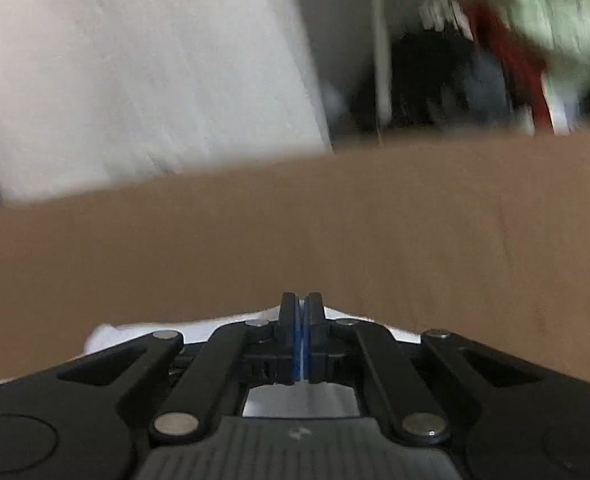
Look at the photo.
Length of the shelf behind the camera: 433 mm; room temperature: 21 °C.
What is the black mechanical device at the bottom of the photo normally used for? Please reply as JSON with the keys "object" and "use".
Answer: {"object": "gripper", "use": "grasping and holding objects"}
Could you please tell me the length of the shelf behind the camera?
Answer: 433 mm
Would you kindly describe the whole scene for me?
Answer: A black gripper is seen at the bottom of the view, in front of something white and a plain brown surface. The background is blurry, with a pale whitish area at the upper left and a mix of dark, red and pale green shapes at the upper right.
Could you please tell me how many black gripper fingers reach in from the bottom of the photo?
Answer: There are two black gripper fingers.
How far are pixel column 391, row 266 and the spot at column 66, row 23 from each other?
Answer: about 44.7 cm
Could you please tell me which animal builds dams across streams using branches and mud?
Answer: Beavers build dams across streams using branches and mud.
